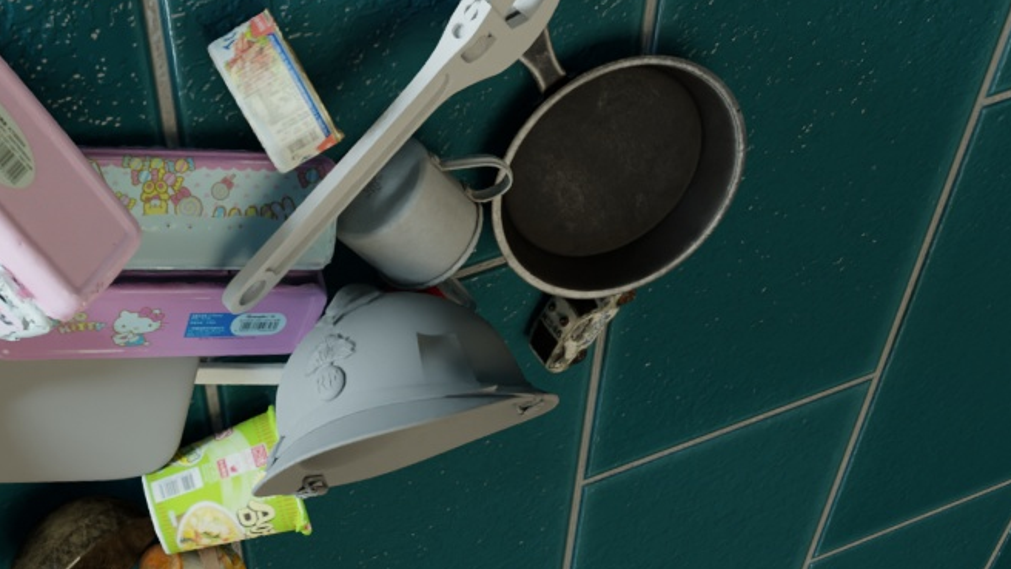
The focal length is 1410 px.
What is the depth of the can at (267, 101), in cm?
80.9
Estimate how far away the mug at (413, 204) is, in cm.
91.3
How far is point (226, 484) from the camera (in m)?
0.999
